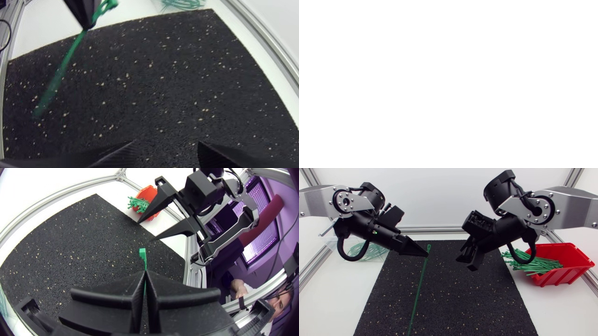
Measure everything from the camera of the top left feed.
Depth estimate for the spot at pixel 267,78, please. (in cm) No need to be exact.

approx. 36 cm

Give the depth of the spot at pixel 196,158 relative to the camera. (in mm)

approx. 269 mm

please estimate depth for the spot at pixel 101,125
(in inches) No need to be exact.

approx. 12 in

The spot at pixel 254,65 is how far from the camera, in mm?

approx. 381 mm

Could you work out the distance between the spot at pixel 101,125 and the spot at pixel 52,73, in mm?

approx. 168 mm

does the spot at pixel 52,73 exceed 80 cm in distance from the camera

no

